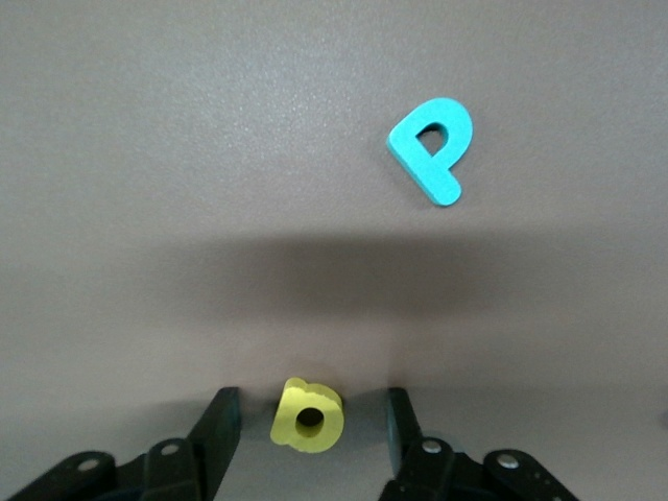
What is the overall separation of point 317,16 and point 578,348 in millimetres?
148

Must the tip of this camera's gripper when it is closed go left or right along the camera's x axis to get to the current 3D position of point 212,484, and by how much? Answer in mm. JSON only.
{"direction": "left", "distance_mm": 29}

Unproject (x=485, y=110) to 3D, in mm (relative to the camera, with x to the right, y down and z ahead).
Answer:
(50, -49, 135)

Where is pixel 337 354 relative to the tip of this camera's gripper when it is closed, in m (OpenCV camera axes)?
(0.010, -0.026, -0.015)

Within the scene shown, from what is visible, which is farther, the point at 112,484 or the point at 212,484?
the point at 212,484

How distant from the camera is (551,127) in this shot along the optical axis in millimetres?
136

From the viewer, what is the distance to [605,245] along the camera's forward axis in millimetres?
142

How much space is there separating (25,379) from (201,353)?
2.68 inches

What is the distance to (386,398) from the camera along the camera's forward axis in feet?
0.498

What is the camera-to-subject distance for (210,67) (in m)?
0.133

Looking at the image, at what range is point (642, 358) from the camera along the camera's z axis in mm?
149

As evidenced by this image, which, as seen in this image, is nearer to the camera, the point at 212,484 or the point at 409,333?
the point at 212,484

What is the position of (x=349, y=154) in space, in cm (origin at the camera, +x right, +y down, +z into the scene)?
(0.4, -3.4, 13.7)

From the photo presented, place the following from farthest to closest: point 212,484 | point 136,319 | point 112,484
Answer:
point 136,319
point 212,484
point 112,484

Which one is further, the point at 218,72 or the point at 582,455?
the point at 582,455

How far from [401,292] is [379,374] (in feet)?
0.105

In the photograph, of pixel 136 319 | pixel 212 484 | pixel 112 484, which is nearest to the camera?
pixel 112 484

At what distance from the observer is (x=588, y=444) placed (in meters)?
0.155

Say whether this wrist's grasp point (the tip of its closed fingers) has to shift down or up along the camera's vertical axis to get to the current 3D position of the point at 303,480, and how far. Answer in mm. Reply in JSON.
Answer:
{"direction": "down", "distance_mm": 26}

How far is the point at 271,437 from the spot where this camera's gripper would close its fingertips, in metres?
0.022

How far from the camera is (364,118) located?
13.5 centimetres

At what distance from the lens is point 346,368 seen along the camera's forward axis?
15.0 centimetres

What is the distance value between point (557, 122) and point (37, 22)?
0.175 m

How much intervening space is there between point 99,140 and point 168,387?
0.092m

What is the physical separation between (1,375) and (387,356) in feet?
0.475

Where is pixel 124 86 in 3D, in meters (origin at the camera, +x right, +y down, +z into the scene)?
(-0.071, -0.056, 0.134)

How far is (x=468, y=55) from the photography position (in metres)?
0.132
